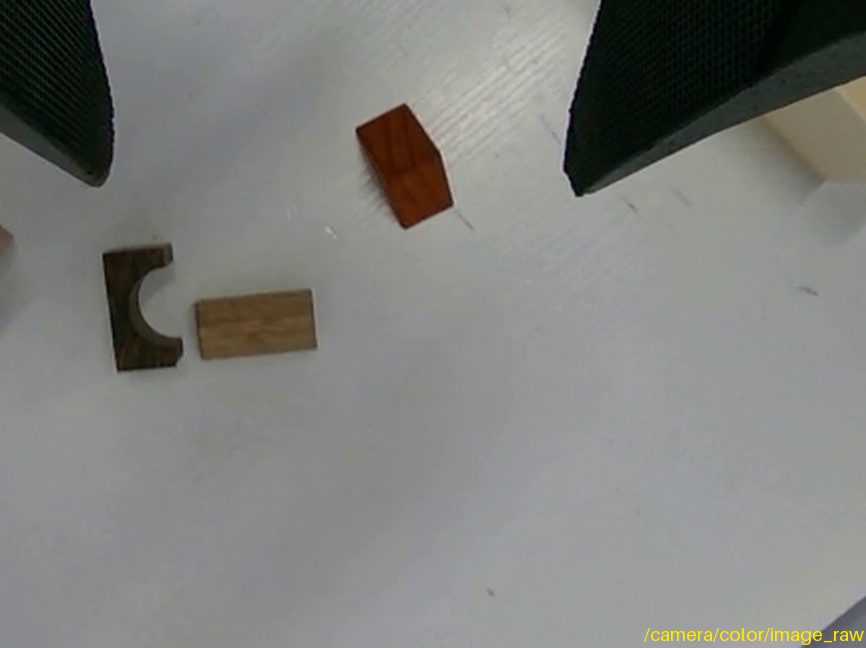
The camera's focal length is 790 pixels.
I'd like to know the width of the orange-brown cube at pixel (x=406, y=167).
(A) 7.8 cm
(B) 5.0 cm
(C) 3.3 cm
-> (C)
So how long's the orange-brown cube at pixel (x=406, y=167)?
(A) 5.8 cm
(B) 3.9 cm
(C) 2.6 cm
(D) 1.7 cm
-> (A)
